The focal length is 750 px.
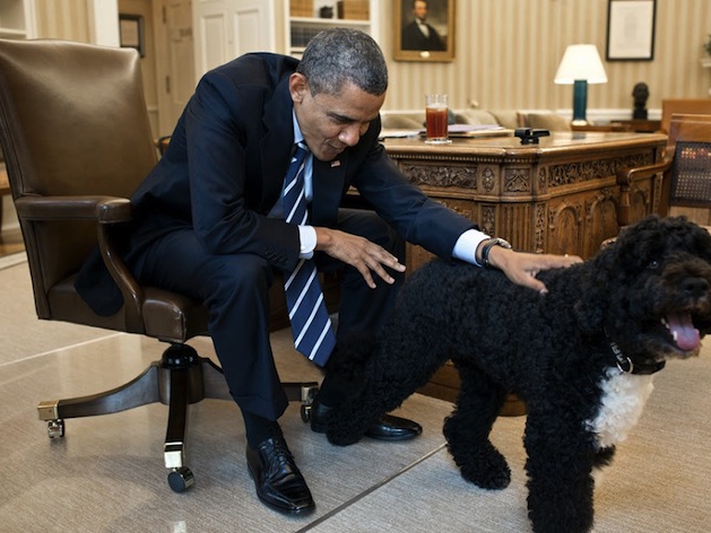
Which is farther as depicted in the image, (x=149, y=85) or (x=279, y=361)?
(x=149, y=85)

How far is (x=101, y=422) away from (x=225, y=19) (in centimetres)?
452

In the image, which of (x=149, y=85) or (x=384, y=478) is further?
(x=149, y=85)

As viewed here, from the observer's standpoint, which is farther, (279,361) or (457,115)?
(457,115)

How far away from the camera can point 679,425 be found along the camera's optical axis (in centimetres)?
230

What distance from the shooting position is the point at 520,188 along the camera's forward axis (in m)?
2.31

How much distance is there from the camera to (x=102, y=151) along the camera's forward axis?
222cm

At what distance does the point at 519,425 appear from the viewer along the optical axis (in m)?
2.31

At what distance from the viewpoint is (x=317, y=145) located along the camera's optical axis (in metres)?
1.92

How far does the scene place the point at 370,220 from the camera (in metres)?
2.16

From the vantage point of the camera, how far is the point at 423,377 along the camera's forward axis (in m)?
1.87

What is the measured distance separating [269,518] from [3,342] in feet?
6.36

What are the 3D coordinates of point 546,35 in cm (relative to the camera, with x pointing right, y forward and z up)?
(208, 818, 252)

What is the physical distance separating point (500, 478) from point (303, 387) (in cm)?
65

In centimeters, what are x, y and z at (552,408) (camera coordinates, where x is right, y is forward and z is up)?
(40, 152, -29)

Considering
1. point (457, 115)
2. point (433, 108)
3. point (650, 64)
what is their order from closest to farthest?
point (433, 108) → point (457, 115) → point (650, 64)

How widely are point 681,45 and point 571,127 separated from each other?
2307 millimetres

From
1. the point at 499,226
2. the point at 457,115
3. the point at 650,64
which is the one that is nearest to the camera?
the point at 499,226

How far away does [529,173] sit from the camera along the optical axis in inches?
91.0

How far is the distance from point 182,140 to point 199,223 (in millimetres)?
337

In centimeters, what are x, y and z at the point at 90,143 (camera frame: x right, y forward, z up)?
(-77, 219, 36)

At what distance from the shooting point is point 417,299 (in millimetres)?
1796

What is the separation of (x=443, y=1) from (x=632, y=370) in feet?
21.8
